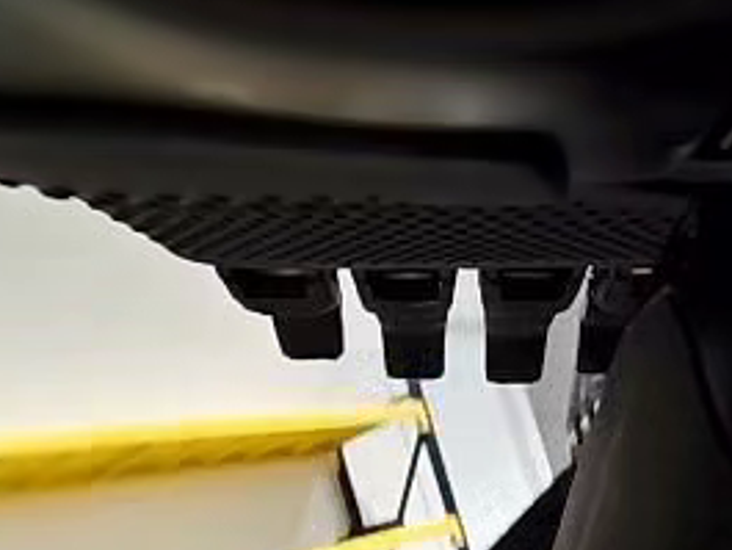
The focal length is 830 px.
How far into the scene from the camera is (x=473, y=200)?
0.070 metres

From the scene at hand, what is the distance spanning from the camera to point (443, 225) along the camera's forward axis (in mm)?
78

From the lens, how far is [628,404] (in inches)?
2.60

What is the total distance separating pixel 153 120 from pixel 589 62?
0.100ft

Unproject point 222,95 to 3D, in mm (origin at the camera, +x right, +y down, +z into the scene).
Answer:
(-10, -12, 62)

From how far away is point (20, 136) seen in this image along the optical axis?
2.66 inches

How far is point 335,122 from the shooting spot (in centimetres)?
6.3

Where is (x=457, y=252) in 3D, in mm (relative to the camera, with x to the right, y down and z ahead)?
(9, -2, 83)

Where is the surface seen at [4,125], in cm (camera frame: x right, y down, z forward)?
(-2.6, -1.0, 6.7)

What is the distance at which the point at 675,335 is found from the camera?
6.1 centimetres

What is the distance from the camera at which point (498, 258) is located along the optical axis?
0.082 metres

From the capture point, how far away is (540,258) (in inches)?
3.17

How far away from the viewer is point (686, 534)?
2.36 inches
